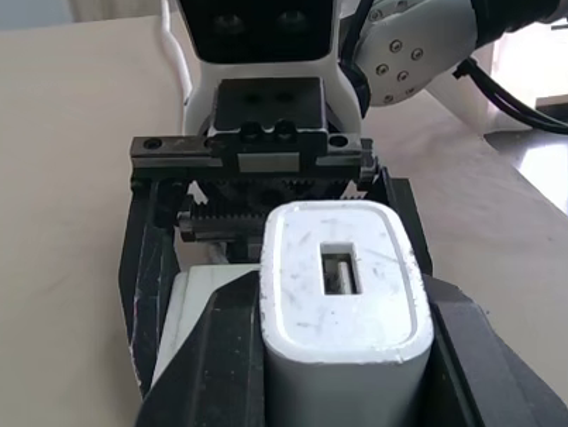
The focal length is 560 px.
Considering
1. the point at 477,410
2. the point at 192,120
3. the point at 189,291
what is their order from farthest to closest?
the point at 192,120 > the point at 189,291 > the point at 477,410

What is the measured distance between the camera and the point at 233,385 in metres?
0.065

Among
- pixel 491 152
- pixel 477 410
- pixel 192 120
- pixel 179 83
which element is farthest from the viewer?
pixel 179 83

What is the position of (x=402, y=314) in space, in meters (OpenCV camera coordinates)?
(0.016, 0.013, 0.073)

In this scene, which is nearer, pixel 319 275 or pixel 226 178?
pixel 319 275

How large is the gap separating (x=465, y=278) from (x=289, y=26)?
0.372 feet

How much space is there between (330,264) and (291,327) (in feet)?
0.058

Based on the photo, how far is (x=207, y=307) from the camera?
3.18 inches

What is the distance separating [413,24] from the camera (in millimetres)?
244

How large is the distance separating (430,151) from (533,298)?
0.118 meters

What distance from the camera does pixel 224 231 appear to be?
18.0 cm

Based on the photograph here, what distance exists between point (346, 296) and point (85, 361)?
5.07 inches

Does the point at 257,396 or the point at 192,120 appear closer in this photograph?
the point at 257,396

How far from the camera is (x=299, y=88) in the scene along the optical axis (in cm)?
16.7

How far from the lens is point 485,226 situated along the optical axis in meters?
0.235

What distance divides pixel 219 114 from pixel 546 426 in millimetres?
121

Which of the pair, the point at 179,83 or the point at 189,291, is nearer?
the point at 189,291

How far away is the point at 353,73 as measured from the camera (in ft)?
0.760

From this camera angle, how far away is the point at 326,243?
0.086 m

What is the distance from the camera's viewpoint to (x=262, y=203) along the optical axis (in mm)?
179

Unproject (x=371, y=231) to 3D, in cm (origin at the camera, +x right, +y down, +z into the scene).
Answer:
(1.4, 0.3, 8.8)

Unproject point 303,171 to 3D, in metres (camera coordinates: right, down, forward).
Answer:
(0.006, -0.012, 0.165)

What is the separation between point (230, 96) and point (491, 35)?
153 millimetres
